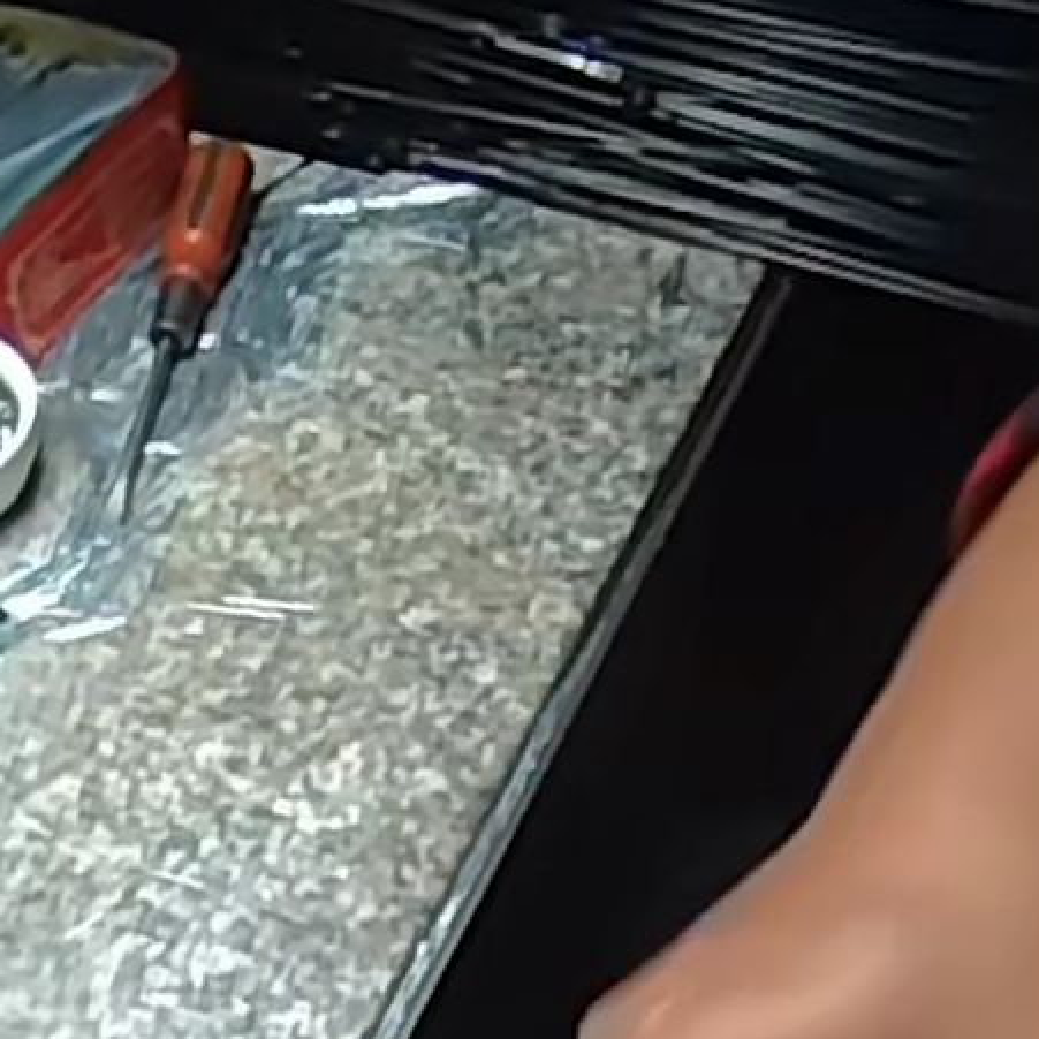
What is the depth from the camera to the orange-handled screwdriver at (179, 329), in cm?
50.9
